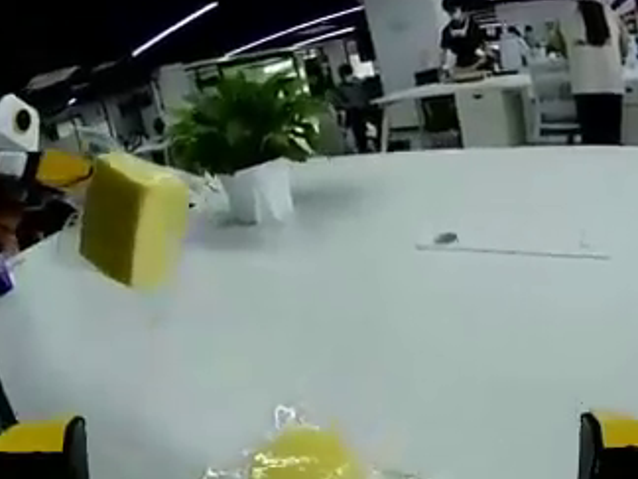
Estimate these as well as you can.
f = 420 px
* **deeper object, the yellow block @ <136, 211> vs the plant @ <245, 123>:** The plant.
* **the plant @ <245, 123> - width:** 184 millimetres.
